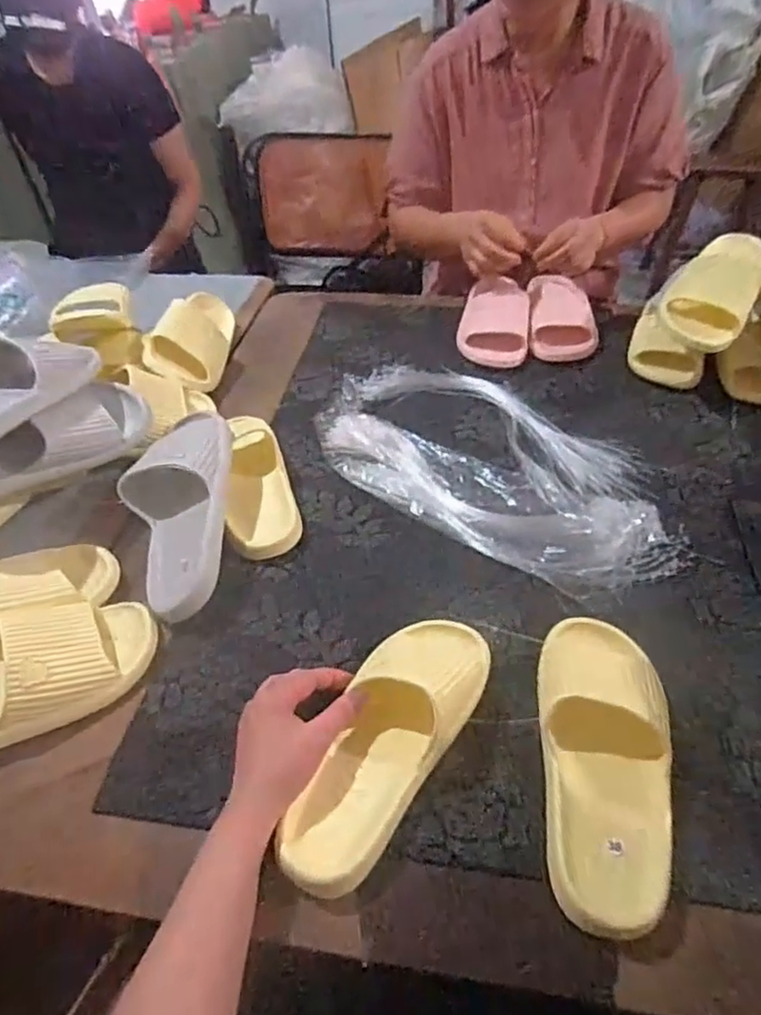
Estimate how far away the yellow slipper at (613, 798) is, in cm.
51.5
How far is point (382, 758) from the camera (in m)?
0.492
